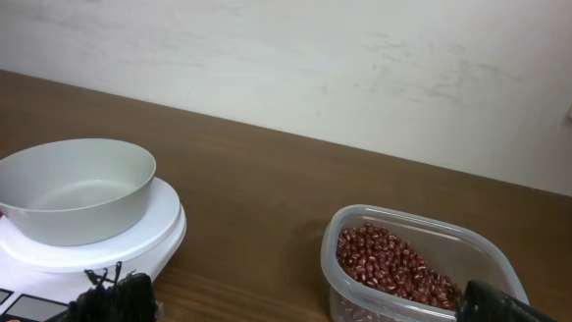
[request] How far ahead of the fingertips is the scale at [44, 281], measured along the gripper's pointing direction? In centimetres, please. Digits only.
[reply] 11.5
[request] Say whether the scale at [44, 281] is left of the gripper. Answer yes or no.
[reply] Yes.
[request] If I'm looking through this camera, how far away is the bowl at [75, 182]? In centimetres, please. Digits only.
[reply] 31.6
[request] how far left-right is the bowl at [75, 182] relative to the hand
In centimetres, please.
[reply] left by 23.8
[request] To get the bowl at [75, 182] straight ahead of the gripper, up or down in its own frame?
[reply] down
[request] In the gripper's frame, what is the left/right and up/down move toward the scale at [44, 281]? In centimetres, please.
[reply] left by 20.7, down by 10.4
